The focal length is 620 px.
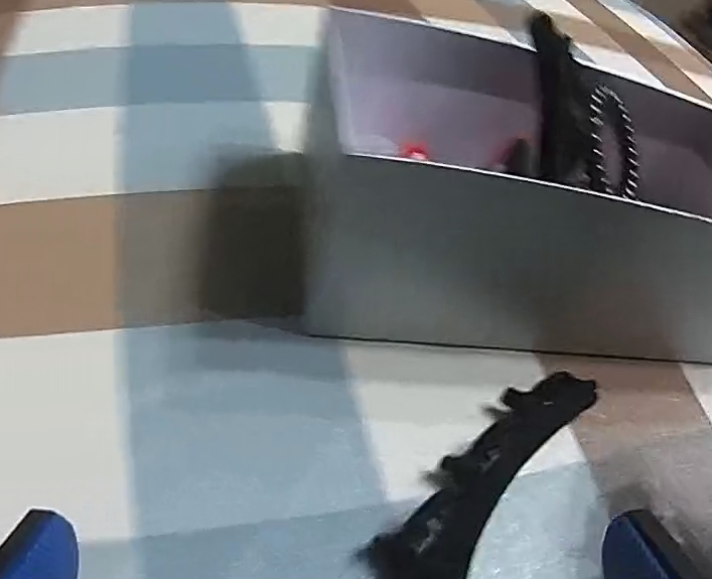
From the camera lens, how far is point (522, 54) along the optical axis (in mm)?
217

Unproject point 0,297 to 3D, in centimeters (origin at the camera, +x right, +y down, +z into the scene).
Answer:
(-10.9, 0.1, 16.8)

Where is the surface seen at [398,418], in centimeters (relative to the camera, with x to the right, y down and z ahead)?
(1.2, 3.6, 17.0)

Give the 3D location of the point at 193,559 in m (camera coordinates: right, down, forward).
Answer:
(-0.038, 0.062, 0.130)

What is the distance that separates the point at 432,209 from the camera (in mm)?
151

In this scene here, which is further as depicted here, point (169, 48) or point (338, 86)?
point (169, 48)

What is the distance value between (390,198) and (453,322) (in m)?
0.05

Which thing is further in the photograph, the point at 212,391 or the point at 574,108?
the point at 574,108

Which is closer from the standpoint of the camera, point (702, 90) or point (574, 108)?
point (574, 108)

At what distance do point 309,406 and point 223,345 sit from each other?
31 millimetres

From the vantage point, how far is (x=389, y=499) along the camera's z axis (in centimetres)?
15.2

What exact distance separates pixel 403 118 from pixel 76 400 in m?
0.15

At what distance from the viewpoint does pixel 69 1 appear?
1.057ft

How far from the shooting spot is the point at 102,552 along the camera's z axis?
12.6 cm

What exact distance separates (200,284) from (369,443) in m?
0.07

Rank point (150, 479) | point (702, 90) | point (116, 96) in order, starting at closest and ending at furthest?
point (150, 479) < point (116, 96) < point (702, 90)

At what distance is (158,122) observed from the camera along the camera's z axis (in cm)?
24.5

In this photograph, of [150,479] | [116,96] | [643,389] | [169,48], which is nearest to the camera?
[150,479]

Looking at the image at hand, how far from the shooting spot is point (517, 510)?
15.7 cm

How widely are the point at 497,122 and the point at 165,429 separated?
170 millimetres

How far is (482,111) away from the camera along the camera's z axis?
232 millimetres

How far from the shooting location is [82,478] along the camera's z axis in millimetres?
137

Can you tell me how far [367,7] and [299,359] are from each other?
0.968 ft
